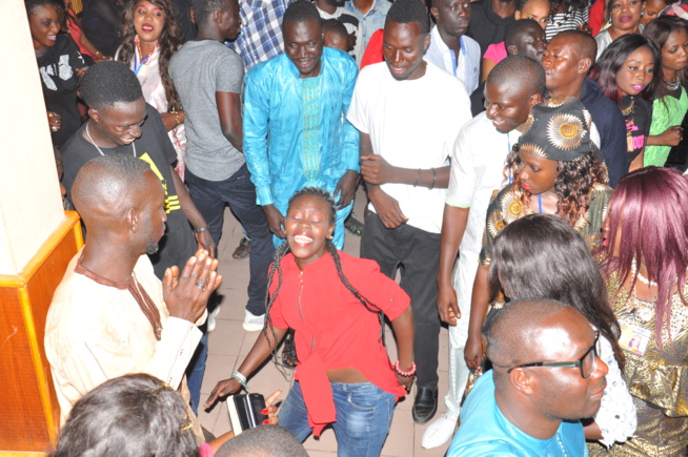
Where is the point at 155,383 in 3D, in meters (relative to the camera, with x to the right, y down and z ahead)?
(-0.55, 0.45, 1.73)

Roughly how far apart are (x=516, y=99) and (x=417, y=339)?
61.9 inches

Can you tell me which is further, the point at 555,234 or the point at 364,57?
the point at 364,57

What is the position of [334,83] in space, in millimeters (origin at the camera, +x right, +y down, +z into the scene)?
(-66, -956, 3939)

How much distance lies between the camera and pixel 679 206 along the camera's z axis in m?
2.32

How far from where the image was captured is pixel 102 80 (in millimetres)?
3061

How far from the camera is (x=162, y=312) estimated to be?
2518 millimetres

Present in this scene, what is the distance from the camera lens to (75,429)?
1545mm

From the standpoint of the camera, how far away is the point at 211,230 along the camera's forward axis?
450cm

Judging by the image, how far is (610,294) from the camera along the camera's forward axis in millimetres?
2363

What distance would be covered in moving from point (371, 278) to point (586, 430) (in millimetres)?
1061

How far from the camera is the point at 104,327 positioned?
7.03 ft

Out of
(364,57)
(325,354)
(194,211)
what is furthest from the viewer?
(364,57)

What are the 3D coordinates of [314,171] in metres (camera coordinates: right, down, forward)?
(-0.20, -0.38, 4.03)

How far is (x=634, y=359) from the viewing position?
2305mm

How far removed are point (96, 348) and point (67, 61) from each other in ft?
11.8

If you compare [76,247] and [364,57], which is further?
[364,57]

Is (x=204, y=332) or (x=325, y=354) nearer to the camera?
(x=325, y=354)

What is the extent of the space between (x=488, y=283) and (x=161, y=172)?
75.6 inches

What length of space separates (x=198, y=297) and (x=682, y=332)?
6.07 ft

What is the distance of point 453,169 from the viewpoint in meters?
3.24

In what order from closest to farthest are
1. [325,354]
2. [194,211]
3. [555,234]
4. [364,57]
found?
[555,234] → [325,354] → [194,211] → [364,57]

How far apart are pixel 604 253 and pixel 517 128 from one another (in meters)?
0.88
